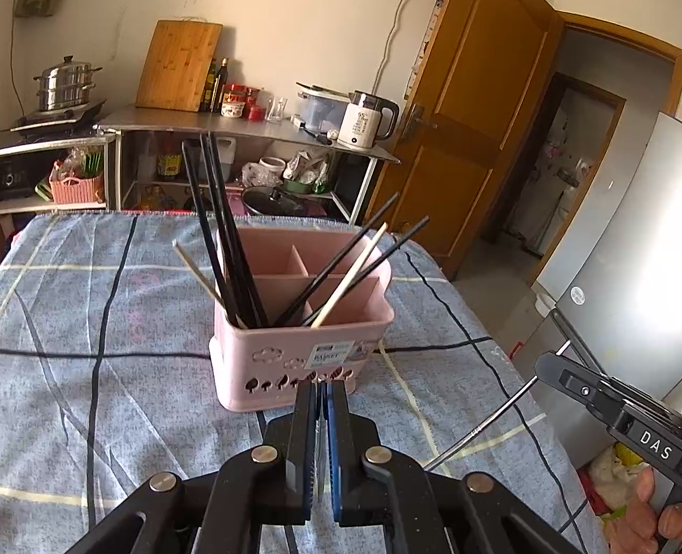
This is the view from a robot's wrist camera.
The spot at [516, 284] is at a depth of two hundred sixty-three centimetres.
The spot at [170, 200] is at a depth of one hundred forty-four centimetres.
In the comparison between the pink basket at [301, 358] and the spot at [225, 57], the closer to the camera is the pink basket at [301, 358].
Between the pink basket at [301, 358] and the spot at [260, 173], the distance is one hundred thirty-six centimetres.
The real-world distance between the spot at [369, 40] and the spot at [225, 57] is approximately seventy-one centimetres.
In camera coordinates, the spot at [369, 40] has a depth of one hundred thirty-four centimetres.
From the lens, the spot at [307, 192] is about one hundred fifty-nine centimetres away.
